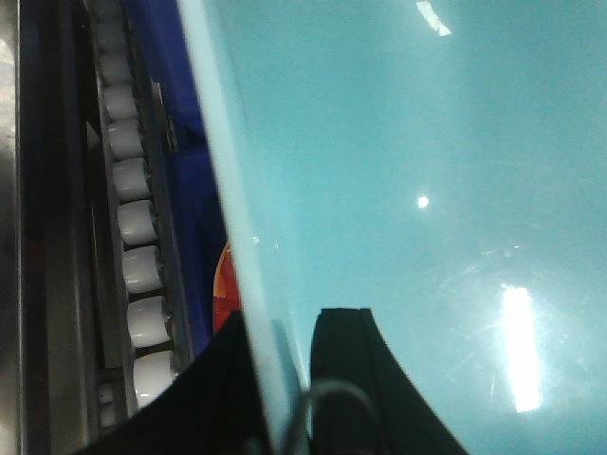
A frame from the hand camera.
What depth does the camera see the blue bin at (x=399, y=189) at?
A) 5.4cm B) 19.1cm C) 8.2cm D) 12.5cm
B
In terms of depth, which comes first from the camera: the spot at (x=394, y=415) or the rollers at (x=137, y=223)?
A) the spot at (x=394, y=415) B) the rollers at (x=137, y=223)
A
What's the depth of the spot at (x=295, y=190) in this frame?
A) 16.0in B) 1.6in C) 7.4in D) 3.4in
C
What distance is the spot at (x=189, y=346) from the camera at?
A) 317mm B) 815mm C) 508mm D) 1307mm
A
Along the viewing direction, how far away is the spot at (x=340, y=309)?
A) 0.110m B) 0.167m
A
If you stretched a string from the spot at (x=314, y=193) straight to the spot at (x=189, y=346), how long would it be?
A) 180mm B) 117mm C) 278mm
A
